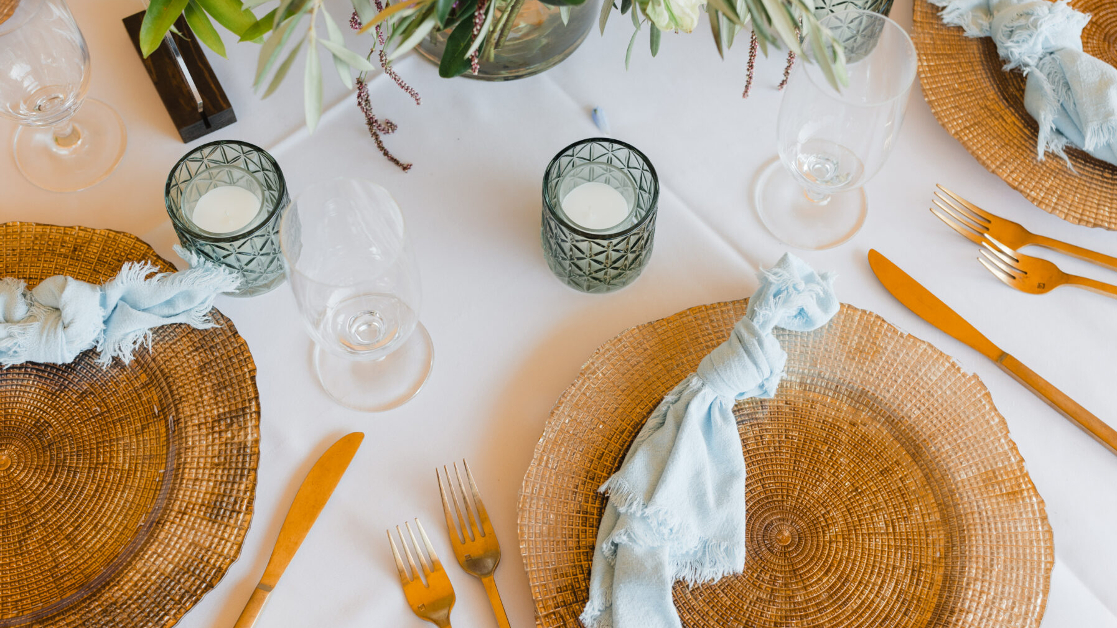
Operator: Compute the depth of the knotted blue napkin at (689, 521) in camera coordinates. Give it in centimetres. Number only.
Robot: 76.7
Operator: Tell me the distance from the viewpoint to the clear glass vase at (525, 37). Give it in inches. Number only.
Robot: 34.6
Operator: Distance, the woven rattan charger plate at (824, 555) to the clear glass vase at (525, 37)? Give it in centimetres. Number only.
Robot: 39.5
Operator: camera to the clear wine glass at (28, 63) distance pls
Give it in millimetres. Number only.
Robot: 830
